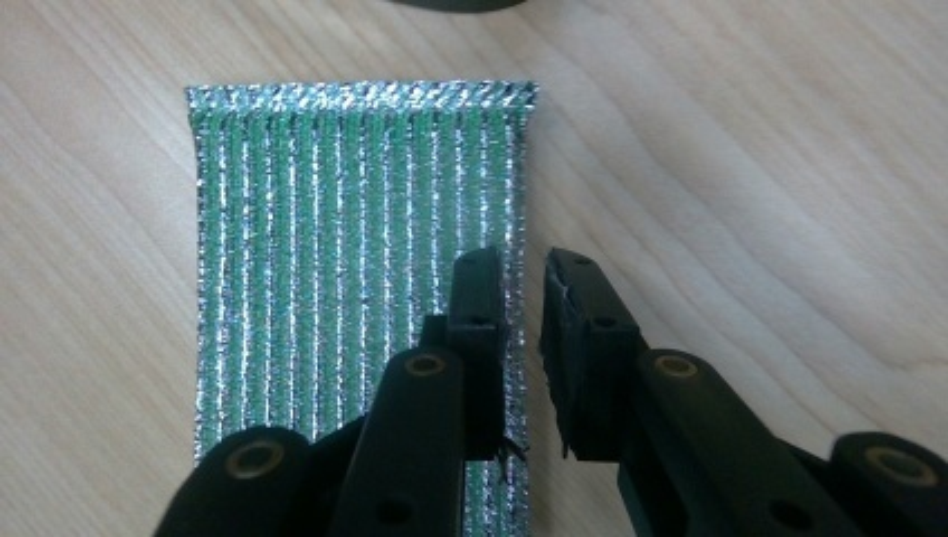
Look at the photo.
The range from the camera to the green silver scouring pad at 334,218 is 13.5 centimeters.
